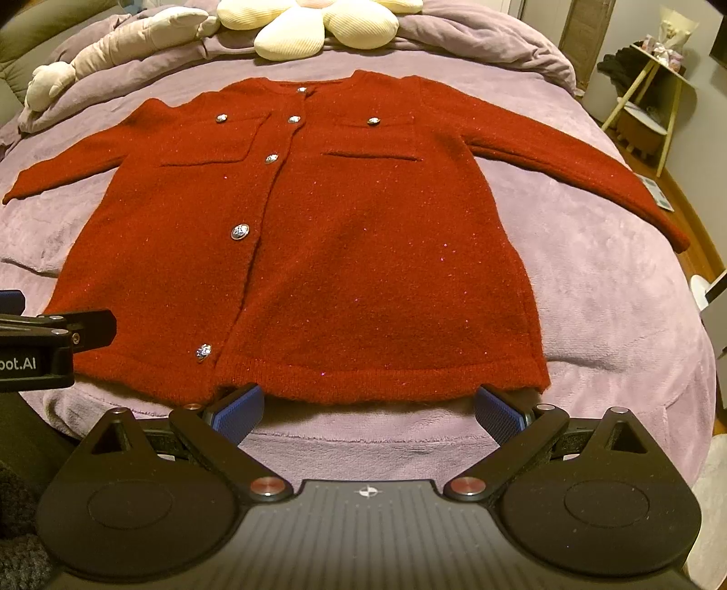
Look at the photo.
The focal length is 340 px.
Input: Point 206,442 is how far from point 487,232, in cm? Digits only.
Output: 27.6
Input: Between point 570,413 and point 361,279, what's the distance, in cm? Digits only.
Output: 20.2
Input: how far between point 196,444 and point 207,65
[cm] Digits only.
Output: 91.8
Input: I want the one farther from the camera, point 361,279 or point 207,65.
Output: point 207,65
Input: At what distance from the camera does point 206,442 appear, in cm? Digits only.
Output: 7.0
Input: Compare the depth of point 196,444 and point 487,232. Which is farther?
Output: point 487,232
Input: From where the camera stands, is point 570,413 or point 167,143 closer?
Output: point 570,413
